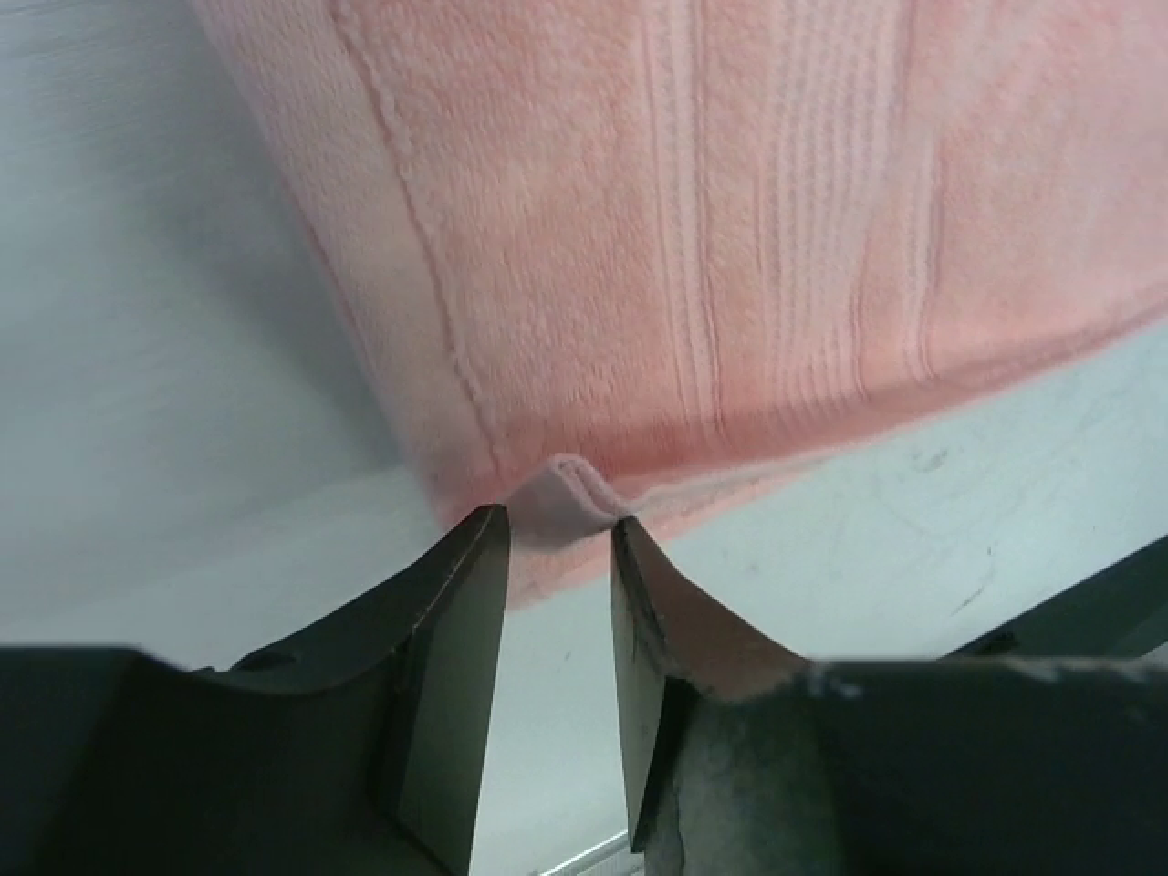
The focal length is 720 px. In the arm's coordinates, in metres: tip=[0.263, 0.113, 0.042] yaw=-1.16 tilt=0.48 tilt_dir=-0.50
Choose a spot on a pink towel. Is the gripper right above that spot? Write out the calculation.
Pink towel: pixel (659, 250)
Spot straight below the gripper: (527, 478)
Offset right in the image ≈ 0.033 m
Offset up in the image ≈ 0.047 m
Image right, in the arm's axes = (cos(yaw), sin(yaw)) = (cos(-1.16), sin(-1.16)) = (0.399, -0.917)
Image up, in the arm's axes = (-sin(yaw), cos(yaw)) = (0.917, 0.399)
Move = offset right × image right + offset up × image up = 0.033 × (0.399, -0.917) + 0.047 × (0.917, 0.399) = (0.056, -0.012) m
Target = tip + move = (0.263, 0.113) + (0.056, -0.012) = (0.319, 0.101) m
Distance to move = √(0.056² + (-0.012)²) = 0.057 m
Lined up (within 0.02 m)? 0.057 ≥ 0.02, so no
